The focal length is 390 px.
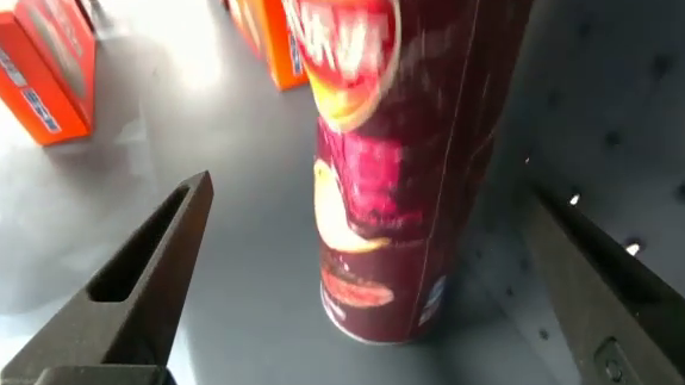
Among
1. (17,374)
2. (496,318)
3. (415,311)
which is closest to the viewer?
(17,374)

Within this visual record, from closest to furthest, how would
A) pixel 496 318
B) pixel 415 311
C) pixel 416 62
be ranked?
1. pixel 416 62
2. pixel 415 311
3. pixel 496 318

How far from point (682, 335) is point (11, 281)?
0.315m

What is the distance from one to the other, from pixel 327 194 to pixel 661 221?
0.109m

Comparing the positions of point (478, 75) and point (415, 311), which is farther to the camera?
point (415, 311)

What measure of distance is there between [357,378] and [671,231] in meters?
0.147

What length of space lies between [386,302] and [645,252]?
0.306ft

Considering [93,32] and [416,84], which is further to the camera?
[93,32]

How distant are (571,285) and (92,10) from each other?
0.598 metres

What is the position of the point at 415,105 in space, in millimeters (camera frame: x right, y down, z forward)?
(17, -20, 91)

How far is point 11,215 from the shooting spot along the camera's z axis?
273 millimetres

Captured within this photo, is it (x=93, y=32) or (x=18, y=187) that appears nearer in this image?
(x=18, y=187)

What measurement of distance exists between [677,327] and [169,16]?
1.775 ft

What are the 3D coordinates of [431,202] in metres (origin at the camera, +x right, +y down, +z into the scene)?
(0.027, 0.003, 0.117)

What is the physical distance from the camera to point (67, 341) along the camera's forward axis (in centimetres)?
6.6

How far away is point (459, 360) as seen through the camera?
0.205m

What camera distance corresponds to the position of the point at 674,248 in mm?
126

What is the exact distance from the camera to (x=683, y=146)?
11.2 centimetres

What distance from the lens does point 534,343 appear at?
0.207 m

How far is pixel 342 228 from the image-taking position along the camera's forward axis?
137mm

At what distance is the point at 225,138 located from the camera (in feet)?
1.059

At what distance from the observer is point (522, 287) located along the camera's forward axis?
20.5 centimetres

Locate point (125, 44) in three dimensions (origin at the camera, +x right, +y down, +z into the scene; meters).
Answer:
(-0.240, -0.163, 0.430)
